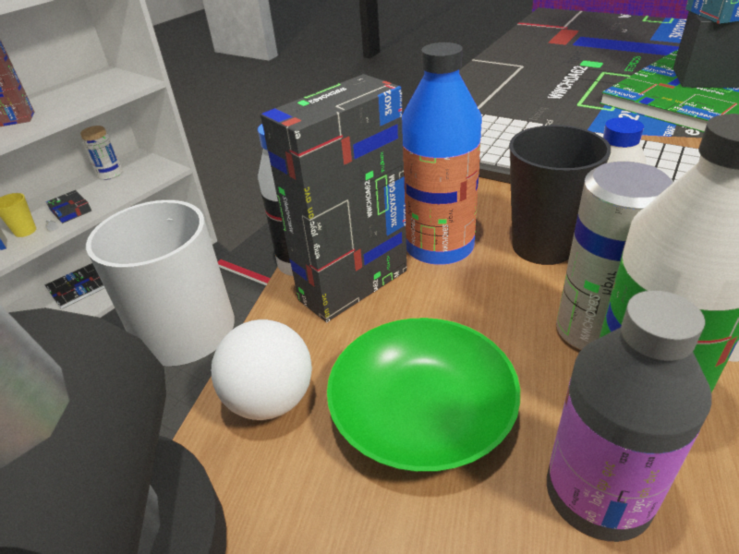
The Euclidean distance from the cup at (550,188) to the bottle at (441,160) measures 9 centimetres.
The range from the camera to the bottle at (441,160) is 44 centimetres.
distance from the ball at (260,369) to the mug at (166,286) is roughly 10 centimetres
